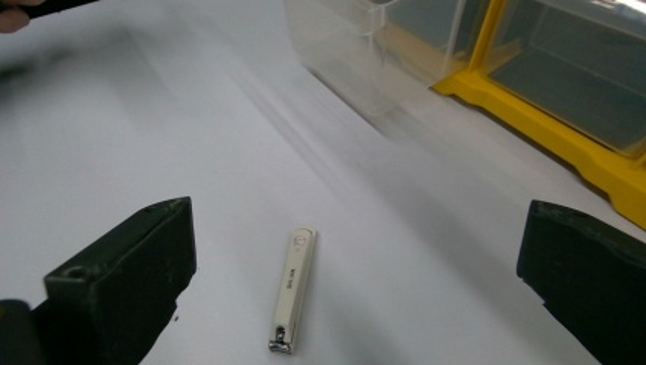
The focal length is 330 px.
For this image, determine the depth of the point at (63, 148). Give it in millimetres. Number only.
264

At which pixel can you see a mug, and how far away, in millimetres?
not visible

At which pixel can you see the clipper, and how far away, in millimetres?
(294, 292), 175 millimeters

